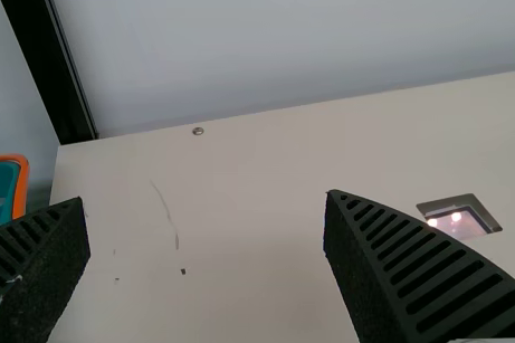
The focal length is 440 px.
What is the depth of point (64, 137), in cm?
49.8
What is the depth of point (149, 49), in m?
0.49
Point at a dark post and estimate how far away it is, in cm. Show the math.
Position in the image: (38, 38)
Edges: (19, 44), (61, 27)
Span in the image = √((61 − 19)² + (44 − 27)²) = 45 px
True span ≈ 4.3 cm
Depth = focal length × true span ÷ span in the image = 440 × 4.3 ÷ 45 = 42.0 cm
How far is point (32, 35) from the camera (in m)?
0.42
